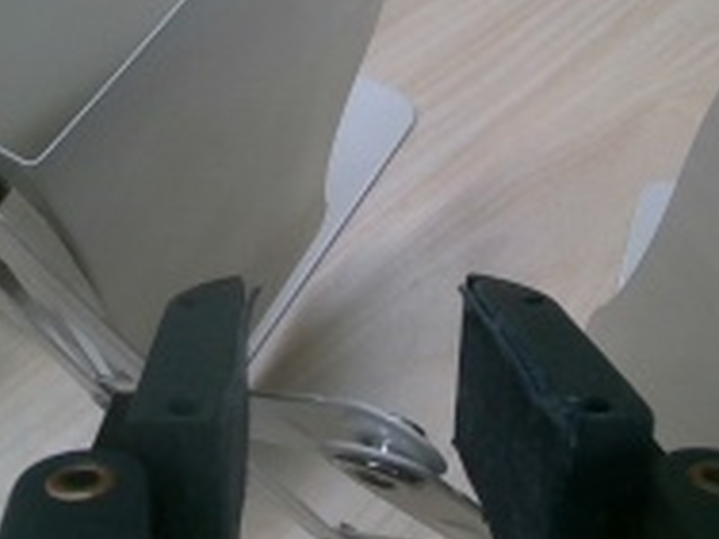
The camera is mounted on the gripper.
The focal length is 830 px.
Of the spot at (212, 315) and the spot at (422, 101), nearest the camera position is the spot at (212, 315).
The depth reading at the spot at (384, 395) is twenty-five centimetres.
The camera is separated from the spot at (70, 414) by twenty-three centimetres.
